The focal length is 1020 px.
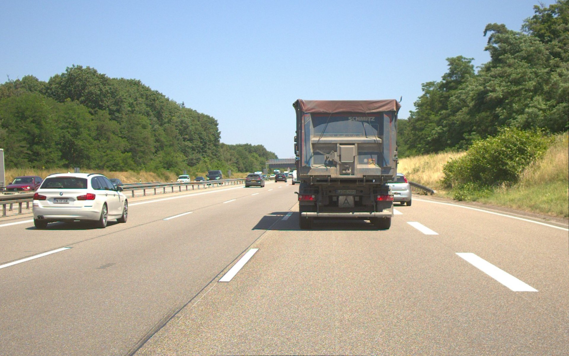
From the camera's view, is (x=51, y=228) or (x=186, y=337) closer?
(x=186, y=337)

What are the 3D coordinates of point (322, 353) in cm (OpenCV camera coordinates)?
(34, 151, 863)

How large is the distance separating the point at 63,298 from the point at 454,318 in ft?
15.8

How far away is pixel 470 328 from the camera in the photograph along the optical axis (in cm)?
997

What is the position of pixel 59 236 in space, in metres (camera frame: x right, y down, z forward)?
(-5.19, 1.43, 23.57)

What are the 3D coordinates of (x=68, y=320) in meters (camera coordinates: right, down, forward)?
(-2.21, 1.50, 10.49)

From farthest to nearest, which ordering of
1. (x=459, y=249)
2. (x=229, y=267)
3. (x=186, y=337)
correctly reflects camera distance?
1. (x=459, y=249)
2. (x=229, y=267)
3. (x=186, y=337)

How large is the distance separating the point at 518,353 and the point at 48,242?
15.0 m

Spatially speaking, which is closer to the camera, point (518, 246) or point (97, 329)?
point (97, 329)

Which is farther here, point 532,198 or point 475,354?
point 532,198

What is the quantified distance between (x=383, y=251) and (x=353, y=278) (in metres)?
4.86

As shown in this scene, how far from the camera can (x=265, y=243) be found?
21749 mm

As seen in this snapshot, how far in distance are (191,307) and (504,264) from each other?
7.05 m

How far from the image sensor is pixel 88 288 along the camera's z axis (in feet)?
43.7

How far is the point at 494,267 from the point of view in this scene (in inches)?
652

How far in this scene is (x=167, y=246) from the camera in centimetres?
2089

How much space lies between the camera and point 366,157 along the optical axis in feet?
80.4

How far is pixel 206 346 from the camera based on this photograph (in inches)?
350

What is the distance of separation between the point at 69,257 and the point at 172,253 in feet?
6.21

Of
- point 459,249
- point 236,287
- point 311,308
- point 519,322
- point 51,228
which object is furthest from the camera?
point 51,228

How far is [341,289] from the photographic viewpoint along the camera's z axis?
1323 cm

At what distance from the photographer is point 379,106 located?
80.2 ft

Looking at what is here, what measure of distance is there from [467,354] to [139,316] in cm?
386
